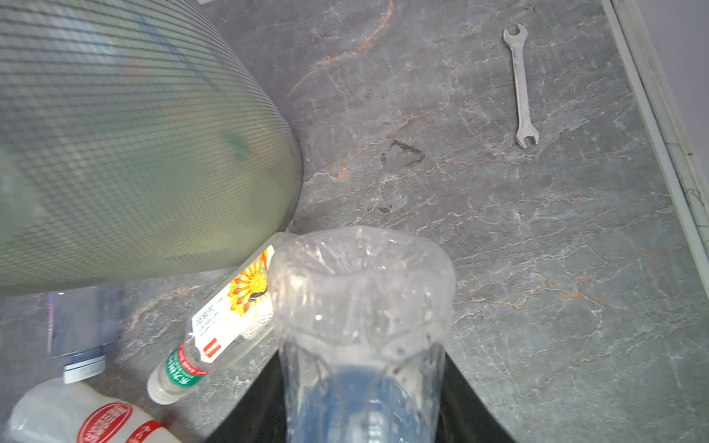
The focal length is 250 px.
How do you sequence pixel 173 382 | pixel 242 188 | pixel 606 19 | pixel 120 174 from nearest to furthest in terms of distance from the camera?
pixel 120 174 < pixel 242 188 < pixel 173 382 < pixel 606 19

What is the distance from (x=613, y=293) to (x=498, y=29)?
0.938 ft

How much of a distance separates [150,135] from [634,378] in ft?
1.298

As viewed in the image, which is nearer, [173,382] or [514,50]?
[173,382]

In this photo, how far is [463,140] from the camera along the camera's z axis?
277 millimetres

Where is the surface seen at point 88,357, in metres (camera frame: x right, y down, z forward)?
(-0.315, 0.157, 0.290)

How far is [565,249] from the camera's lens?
240 mm

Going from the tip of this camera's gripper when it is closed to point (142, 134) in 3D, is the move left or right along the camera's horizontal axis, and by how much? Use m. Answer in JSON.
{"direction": "left", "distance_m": 0.107}

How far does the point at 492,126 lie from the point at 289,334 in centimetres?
29.1

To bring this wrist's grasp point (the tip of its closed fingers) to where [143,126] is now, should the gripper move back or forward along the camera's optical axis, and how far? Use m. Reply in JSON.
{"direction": "forward", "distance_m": 0.030}

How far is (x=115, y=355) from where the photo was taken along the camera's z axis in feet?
1.050

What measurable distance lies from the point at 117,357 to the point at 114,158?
34.4 centimetres

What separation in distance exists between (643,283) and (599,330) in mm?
56

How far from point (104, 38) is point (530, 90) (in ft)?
1.126

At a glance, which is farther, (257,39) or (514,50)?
(257,39)

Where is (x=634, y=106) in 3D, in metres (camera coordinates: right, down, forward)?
(0.278, -0.101, 0.250)

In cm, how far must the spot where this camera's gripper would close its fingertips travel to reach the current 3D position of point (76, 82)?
14.6

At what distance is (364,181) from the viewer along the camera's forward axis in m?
0.291

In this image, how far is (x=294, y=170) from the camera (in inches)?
11.30

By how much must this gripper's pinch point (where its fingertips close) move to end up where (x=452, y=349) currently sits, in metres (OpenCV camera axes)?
(0.093, 0.074, 0.150)

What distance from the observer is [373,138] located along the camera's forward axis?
298mm

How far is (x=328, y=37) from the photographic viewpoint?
0.335 m

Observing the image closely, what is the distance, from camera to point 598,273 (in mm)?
232

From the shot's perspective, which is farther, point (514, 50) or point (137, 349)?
point (137, 349)

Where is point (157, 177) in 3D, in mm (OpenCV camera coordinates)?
(-112, -19, 139)

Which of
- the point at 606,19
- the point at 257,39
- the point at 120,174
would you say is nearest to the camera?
the point at 120,174

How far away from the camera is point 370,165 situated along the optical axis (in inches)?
11.53
